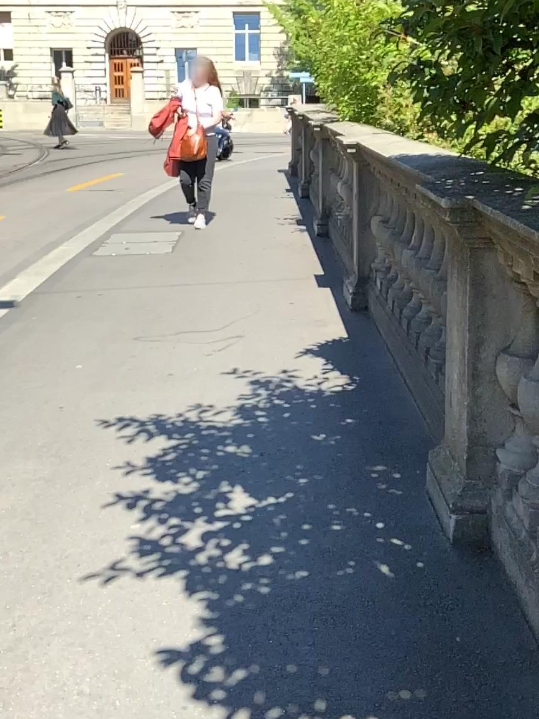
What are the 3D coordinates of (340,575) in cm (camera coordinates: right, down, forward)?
(20, 61, 290)

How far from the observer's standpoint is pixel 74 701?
2.38 metres

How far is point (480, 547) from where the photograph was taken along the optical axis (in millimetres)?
2988

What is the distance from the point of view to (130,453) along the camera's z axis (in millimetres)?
3948

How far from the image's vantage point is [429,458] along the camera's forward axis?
3382 millimetres

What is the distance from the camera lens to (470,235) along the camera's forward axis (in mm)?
2972

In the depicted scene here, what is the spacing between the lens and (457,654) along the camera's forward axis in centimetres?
249

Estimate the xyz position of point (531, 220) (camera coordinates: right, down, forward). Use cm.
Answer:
(61, -32, 229)

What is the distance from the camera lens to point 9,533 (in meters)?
3.31

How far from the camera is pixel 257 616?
2.70 metres

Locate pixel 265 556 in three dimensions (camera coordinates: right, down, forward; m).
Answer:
(-0.01, 0.58, 3.03)

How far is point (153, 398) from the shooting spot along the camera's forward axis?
459 centimetres
